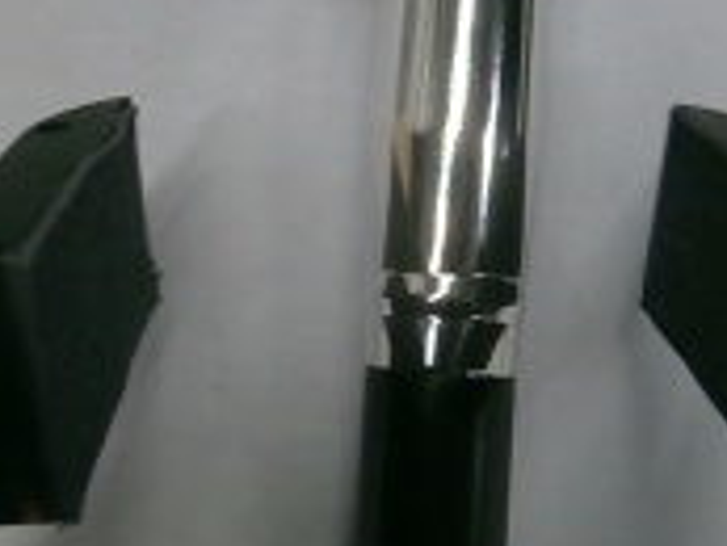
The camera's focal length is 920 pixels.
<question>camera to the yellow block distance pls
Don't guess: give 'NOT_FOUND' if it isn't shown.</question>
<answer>NOT_FOUND</answer>
<question>Where in the image can you see a brush? Don't guess: give 'NOT_FOUND' if it isn't shown.</question>
<answer>(426, 447)</answer>
